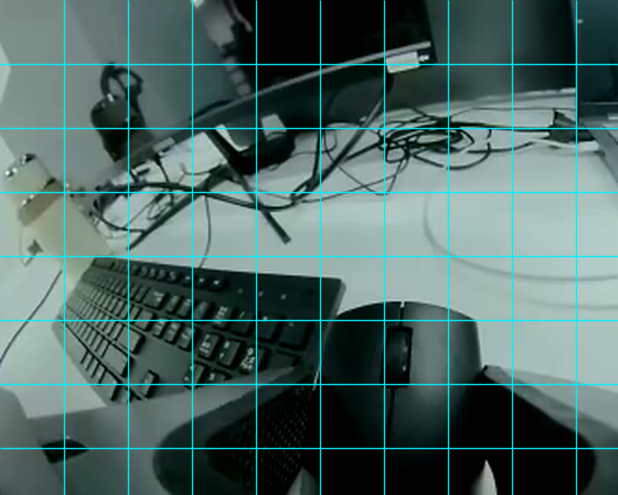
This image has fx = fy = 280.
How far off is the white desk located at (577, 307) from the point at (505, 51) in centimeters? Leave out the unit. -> 35.8
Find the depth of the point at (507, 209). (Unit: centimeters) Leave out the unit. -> 16.9
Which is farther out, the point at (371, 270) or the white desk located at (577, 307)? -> point at (371, 270)
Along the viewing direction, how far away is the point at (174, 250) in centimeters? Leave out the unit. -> 36.7
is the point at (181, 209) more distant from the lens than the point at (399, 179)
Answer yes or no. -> yes
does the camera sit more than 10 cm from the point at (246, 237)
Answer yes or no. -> yes
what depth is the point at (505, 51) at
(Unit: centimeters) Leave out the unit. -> 26.0
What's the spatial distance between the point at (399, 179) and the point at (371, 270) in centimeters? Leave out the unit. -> 11.7
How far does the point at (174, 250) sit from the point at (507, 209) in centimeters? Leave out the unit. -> 37.4
